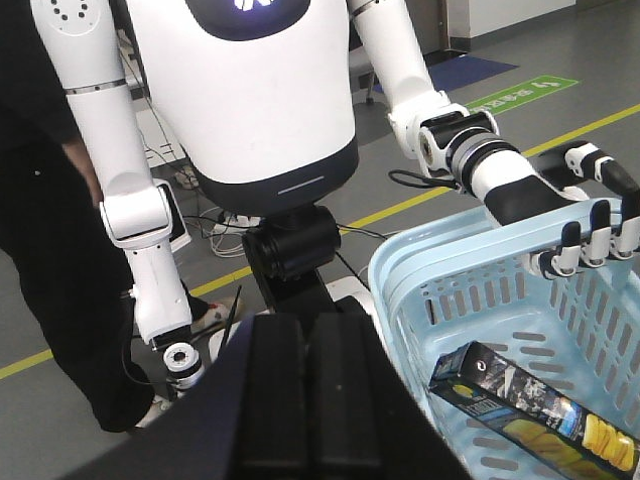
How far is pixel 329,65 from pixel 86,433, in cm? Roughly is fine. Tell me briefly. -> The actual distance between pixel 329,65 and pixel 86,433 is close to 135 centimetres.
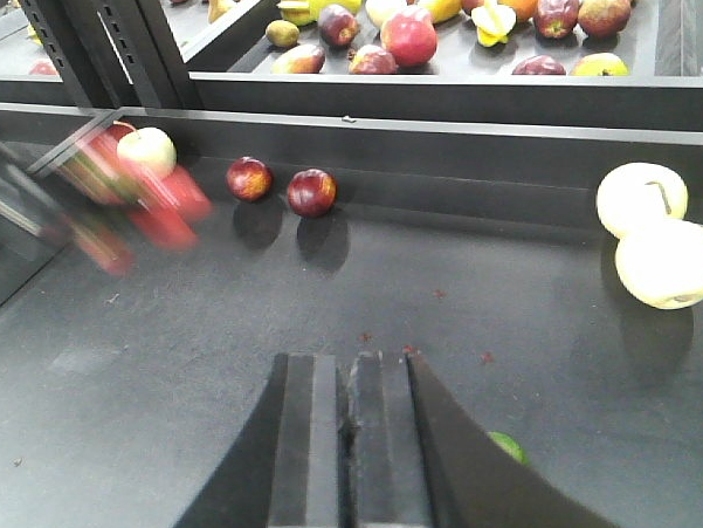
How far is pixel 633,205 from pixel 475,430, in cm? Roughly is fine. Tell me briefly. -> The actual distance between pixel 633,205 and pixel 475,430 is close to 56 centimetres.
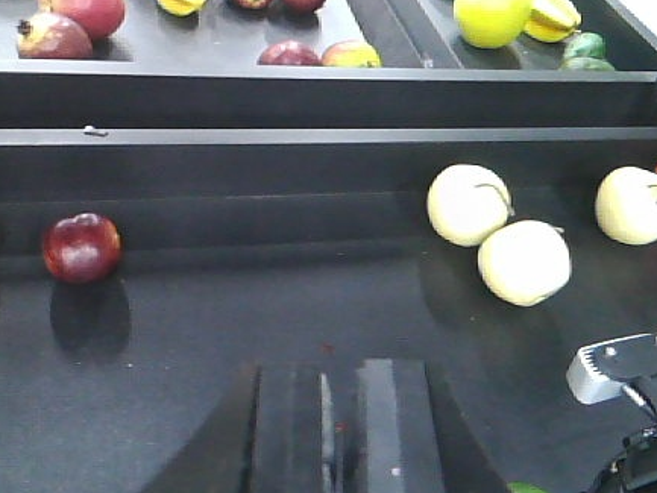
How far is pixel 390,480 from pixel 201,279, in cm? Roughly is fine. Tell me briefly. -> The actual distance between pixel 390,480 and pixel 201,279 is close to 62 centimetres.
